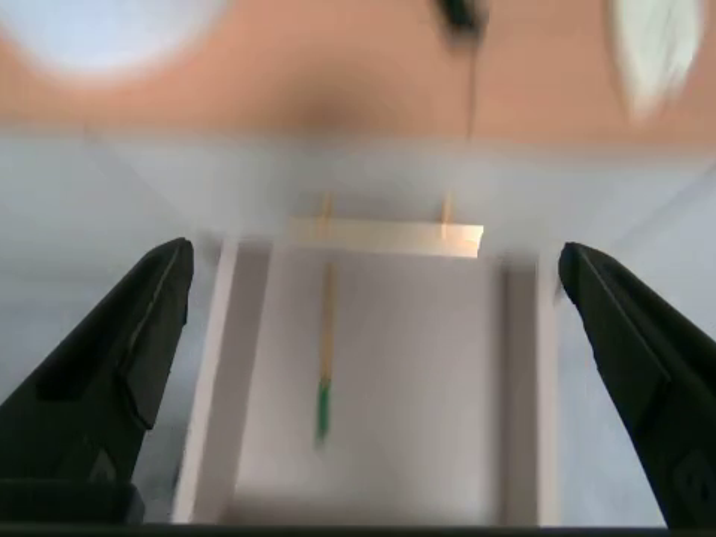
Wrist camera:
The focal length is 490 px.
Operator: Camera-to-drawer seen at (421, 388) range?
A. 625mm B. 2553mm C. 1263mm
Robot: A
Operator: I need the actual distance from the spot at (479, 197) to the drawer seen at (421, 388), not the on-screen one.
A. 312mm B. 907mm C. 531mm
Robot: A
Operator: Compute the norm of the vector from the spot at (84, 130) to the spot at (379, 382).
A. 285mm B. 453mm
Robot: B
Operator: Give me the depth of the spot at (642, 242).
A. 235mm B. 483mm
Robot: B
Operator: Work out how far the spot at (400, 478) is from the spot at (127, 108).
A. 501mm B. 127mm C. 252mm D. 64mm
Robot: A
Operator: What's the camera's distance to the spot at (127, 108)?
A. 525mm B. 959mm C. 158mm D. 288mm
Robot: D
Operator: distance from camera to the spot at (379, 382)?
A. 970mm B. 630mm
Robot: B
